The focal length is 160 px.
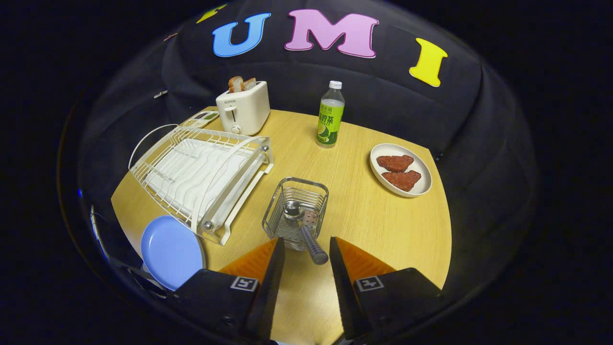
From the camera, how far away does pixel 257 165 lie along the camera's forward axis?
34.7 centimetres

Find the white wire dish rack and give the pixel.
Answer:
(201,175)

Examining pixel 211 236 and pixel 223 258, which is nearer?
pixel 223 258

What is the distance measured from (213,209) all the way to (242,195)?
0.302 ft

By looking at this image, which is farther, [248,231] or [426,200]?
[426,200]

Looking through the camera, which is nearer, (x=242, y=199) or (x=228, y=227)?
(x=228, y=227)

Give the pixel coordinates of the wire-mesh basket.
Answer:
(296, 213)

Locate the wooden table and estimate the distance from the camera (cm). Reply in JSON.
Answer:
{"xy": [383, 225], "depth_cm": 28.0}

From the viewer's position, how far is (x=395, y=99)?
491 millimetres

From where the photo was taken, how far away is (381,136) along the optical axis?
50.9 cm

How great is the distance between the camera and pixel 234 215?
0.877 feet

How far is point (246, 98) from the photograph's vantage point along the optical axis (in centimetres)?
34.0

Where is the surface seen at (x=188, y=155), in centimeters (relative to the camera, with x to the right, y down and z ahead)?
(-37.7, -8.1, 37.1)

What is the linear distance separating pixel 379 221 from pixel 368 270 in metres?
0.23

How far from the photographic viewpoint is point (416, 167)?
401mm

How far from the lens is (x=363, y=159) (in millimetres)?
414

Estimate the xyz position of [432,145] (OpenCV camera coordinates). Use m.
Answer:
(0.635, -0.199, 0.617)

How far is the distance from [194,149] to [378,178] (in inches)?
21.41

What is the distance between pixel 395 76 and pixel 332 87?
363mm

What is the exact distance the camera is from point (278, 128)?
19.28 inches
